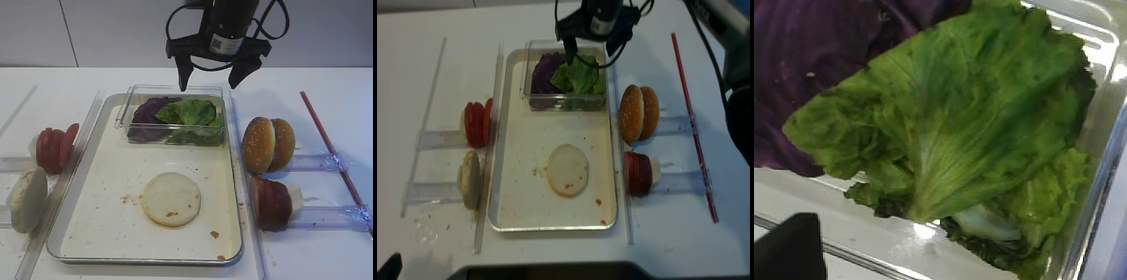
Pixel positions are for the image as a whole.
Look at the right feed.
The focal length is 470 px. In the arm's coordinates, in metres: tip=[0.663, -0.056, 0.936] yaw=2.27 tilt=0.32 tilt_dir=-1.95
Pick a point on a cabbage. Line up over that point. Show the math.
Cabbage: pixel (795, 30)
Spot straight below the gripper: (1016, 178)
Error right in the picture: about -0.093 m
Error up in the picture: about 0.061 m
Picture right, in the arm's axes = (cos(yaw), sin(yaw)) = (cos(2.27), sin(2.27)) = (-0.644, 0.765)
Picture up, in the arm's axes = (-sin(yaw), cos(yaw)) = (-0.765, -0.644)
Move = error right * picture right + error up * picture up = -0.093 * (-0.644, 0.765) + 0.061 * (-0.765, -0.644) = (0.013, -0.110) m
New position = tip + move = (0.663, -0.056) + (0.013, -0.110) = (0.676, -0.166) m
Length of the move = sqrt(0.013^2 + (-0.110)^2) = 0.111 m
Already lined up (within 0.02 m)? 0.111 >= 0.02, so no
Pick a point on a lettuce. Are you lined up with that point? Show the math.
Lettuce: pixel (958, 111)
Spot straight below the gripper: (1016, 178)
Error right in the picture: about -0.024 m
Error up in the picture: about 0.028 m
Picture right, in the arm's axes = (cos(yaw), sin(yaw)) = (cos(2.27), sin(2.27)) = (-0.644, 0.765)
Picture up, in the arm's axes = (-sin(yaw), cos(yaw)) = (-0.765, -0.644)
Move = error right * picture right + error up * picture up = -0.024 * (-0.644, 0.765) + 0.028 * (-0.765, -0.644) = (-0.006, -0.036) m
New position = tip + move = (0.663, -0.056) + (-0.006, -0.036) = (0.657, -0.092) m
Length of the move = sqrt((-0.006)^2 + (-0.036)^2) = 0.036 m
Lined up (within 0.02 m)? 0.036 >= 0.02, so no
